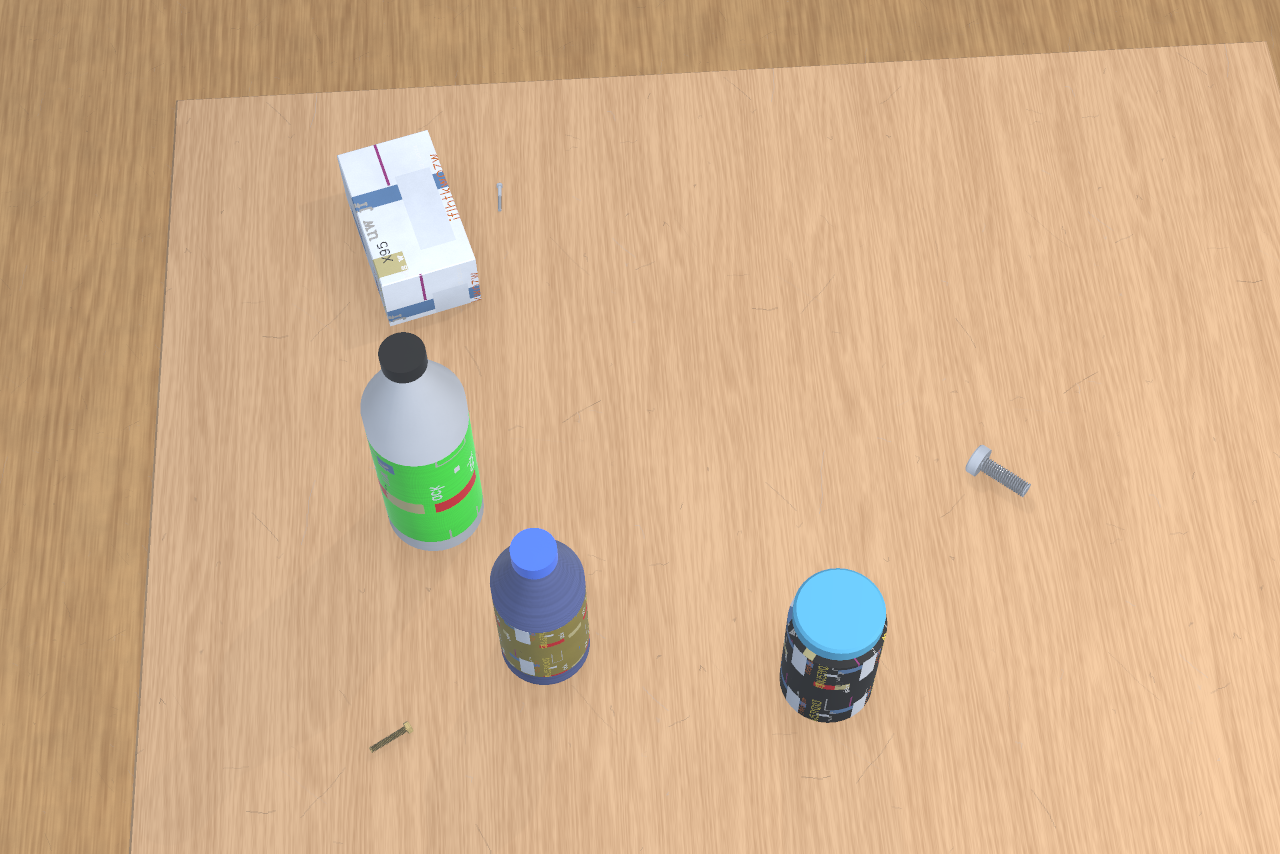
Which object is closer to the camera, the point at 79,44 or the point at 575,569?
the point at 575,569

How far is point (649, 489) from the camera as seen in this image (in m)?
1.45

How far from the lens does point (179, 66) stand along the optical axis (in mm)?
2772

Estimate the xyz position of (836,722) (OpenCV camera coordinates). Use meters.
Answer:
(0.134, 0.202, 1.367)

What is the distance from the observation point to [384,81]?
2.76 m

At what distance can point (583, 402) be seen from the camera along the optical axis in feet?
4.89

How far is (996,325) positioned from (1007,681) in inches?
11.35

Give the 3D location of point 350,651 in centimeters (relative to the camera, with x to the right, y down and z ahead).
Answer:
(-20.2, 15.6, 139.5)

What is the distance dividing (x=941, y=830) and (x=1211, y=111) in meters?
0.65

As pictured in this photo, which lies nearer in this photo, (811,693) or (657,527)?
(811,693)

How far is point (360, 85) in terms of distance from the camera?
9.033 ft

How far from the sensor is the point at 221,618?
140.8 centimetres

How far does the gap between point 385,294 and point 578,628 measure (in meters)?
0.32

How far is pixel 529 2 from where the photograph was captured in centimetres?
282.2

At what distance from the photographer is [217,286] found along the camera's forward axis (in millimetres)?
1542

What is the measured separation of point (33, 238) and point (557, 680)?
151.9 centimetres

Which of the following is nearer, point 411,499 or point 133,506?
point 411,499
